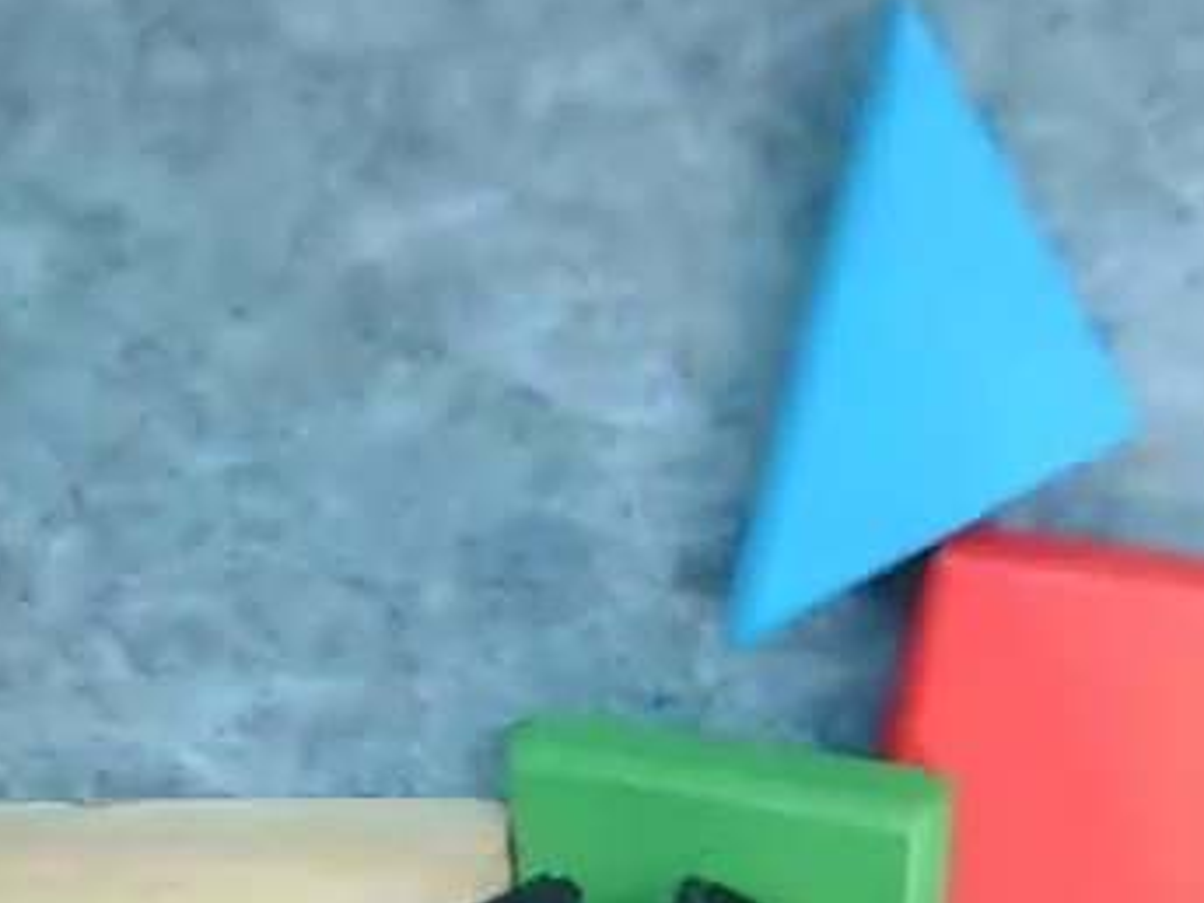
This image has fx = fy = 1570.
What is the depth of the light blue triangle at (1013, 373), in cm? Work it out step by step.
Actual size ~ 2.4 cm
Opposite edges: (804, 315), (1131, 406)
Size in pixels = sqrt((1131 - 804)**2 + (406 - 315)**2) = 339 px
Depth = focal length * actual size / size in pixels = 1570 * 2.4 / 339 = 11.1 cm
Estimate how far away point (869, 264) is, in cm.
10.6
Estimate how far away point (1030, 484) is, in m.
0.112
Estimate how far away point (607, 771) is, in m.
0.125
